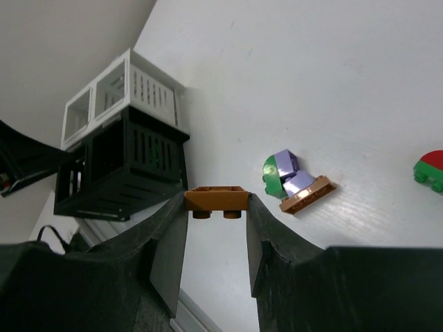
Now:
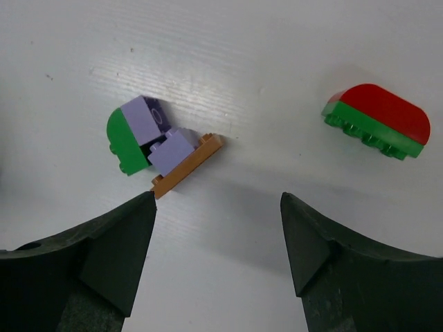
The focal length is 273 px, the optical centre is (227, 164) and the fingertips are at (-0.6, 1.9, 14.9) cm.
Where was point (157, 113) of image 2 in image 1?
[294, 162]
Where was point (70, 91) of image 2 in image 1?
[248, 148]
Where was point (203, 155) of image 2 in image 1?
[316, 188]
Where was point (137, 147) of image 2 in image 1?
[278, 177]
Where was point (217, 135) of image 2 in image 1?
[330, 179]
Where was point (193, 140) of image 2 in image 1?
[313, 179]
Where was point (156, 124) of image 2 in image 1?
[292, 167]
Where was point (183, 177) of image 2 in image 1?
[301, 199]
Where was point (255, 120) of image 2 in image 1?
[360, 174]
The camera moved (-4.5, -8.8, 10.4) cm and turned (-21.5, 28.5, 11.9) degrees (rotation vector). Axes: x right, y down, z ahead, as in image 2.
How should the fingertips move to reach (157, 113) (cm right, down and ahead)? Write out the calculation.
Match in image 1: (294, 162)
Lens distortion: small
Without the rotation = (294, 162) rotated by (21.5, -28.5, -11.9) degrees = (140, 52)
Shift in y = 52 - 113 = -61 px
Pixels from centre = 52 - 164 = -112 px
Depth = (focal length * move down - pixels from centre * move ahead) / shift = (273 * (-8.8) - (-112) * 10.4) / (-61) = (-2402.4 - (-1164.8)) / (-61) = -1237.6 / (-61) = 20.3 cm
Right of the camera = (x - centre x) * depth / focal length = (157 - 227) * 20.3 / 273 = -5.2 cm
Down from the camera = (y - centre y) * depth / focal length = (113 - 164) * 20.3 / 273 = -3.8 cm
Offset = (right, down, depth) - fingertips = (-5.2, -3.8, 20.3) - (-0.6, 1.9, 14.9) = (-4.6, -5.7, 5.4) cm
If I closed now, would that point be between the fingertips? no
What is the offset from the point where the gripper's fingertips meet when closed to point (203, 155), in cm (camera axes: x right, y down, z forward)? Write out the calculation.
Match in image 1: (316, 188)
Lens distortion: small
Without the rotation = (316, 188) rotated by (21.5, -28.5, -11.9) degrees = (169, 78)
Shift in y = 78 - 155 = -77 px
Pixels from centre = 78 - 164 = -86 px
Depth = (focal length * move down - pixels from centre * move ahead) / shift = (273 * (-8.8) - (-86) * 10.4) / (-77) = (-2402.4 - (-894.4)) / (-77) = -1508 / (-77) = 19.6 cm
Right of the camera = (x - centre x) * depth / focal length = (203 - 227) * 19.6 / 273 = -1.7 cm
Down from the camera = (y - centre y) * depth / focal length = (155 - 164) * 19.6 / 273 = -0.6 cm
Offset = (right, down, depth) - fingertips = (-1.7, -0.6, 19.6) - (-0.6, 1.9, 14.9) = (-1.1, -2.5, 4.7) cm
If I closed now, would that point be between the fingertips? no
